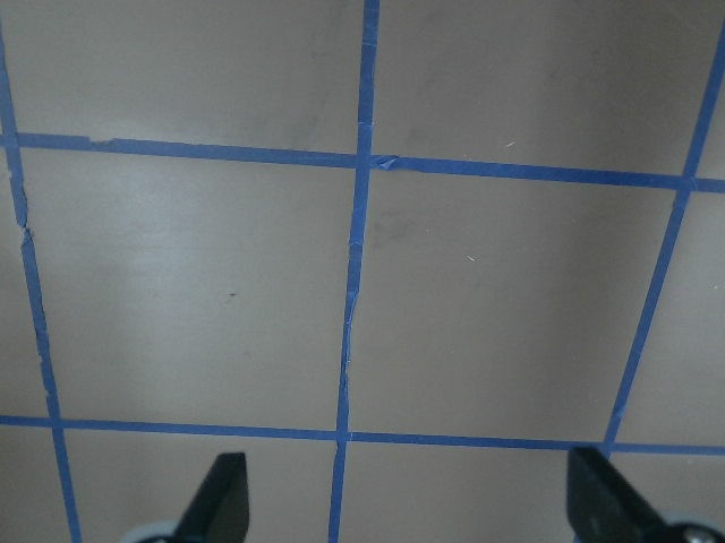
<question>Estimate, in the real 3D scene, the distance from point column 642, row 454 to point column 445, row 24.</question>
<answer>0.403 meters.</answer>
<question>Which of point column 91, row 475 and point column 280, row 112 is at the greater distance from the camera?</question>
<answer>Point column 91, row 475.</answer>
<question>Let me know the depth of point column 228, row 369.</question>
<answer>0.430 meters.</answer>
